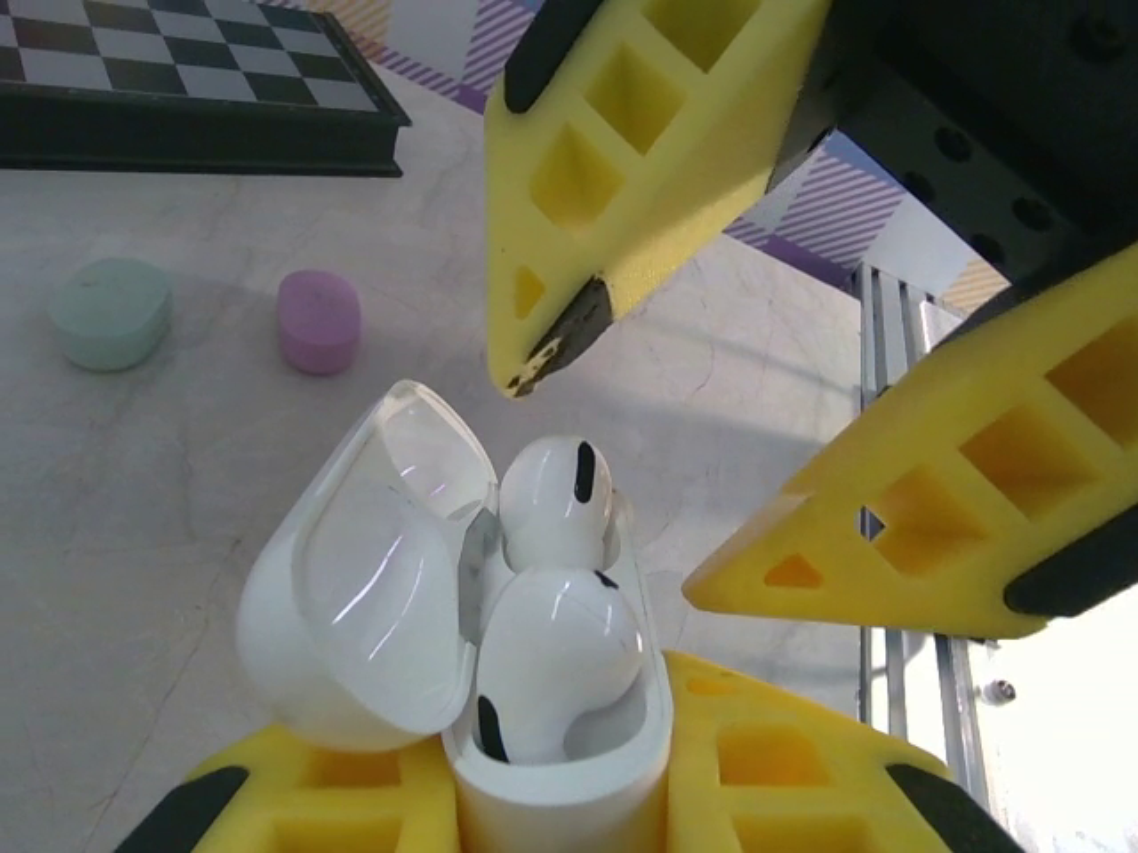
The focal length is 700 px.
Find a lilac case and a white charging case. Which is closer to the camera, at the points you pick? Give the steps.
Lilac case: pixel (320, 320), depth ≈ 34.7 cm
White charging case: pixel (553, 782), depth ≈ 5.5 cm
Compare the depths: 5.5 < 34.7
Answer: white charging case
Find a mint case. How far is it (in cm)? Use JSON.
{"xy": [109, 313], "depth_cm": 30.7}
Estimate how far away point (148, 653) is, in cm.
24.3
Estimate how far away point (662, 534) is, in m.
0.358
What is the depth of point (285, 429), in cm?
32.7
